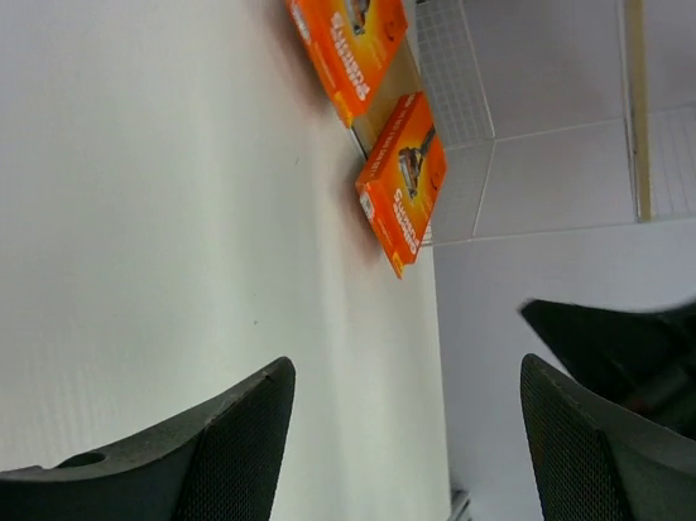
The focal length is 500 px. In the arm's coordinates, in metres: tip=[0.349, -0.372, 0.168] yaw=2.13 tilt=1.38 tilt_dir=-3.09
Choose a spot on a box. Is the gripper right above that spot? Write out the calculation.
Box: pixel (398, 183)
Spot straight below the gripper: (41, 371)
Offset right in the picture ≈ 0.270 m
Offset up in the picture ≈ 0.181 m
Picture right, in the arm's axes = (cos(yaw), sin(yaw)) = (cos(2.13), sin(2.13)) = (-0.531, 0.848)
Picture up, in the arm's axes = (-sin(yaw), cos(yaw)) = (-0.848, -0.531)
Move = offset right × picture right + offset up × picture up = 0.270 × (-0.531, 0.848) + 0.181 × (-0.848, -0.531) = (-0.297, 0.133) m
Goal = tip + move = (0.349, -0.372) + (-0.297, 0.133) = (0.052, -0.239) m
Length of the move = √((-0.297)² + 0.133²) = 0.325 m
Lined up (within 0.02 m)? 0.325 ≥ 0.02, so no
